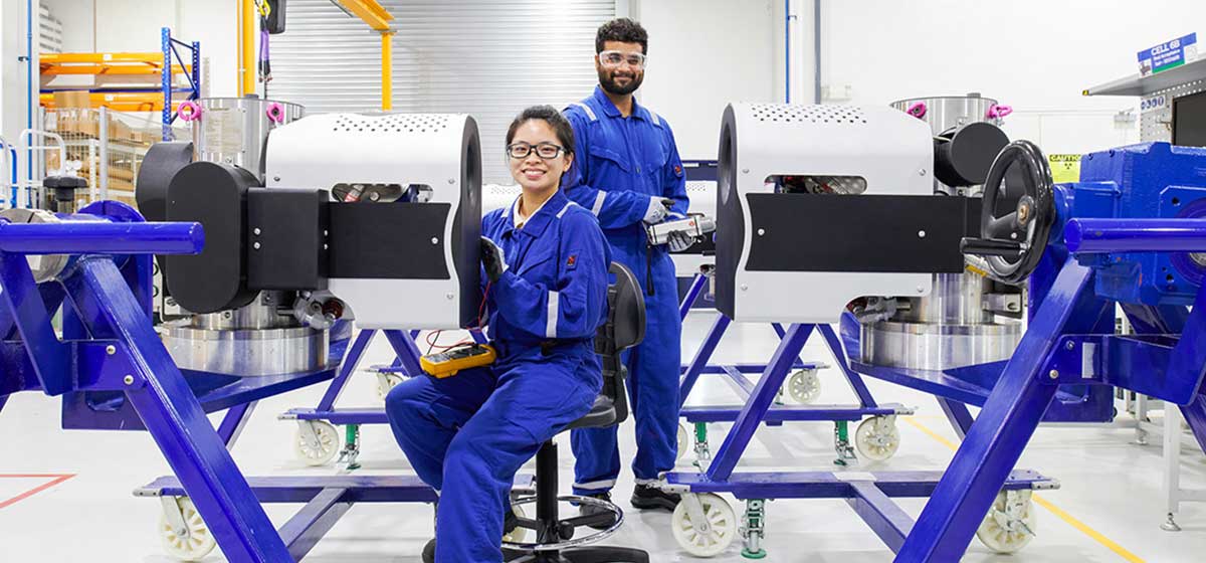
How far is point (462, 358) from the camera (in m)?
1.976
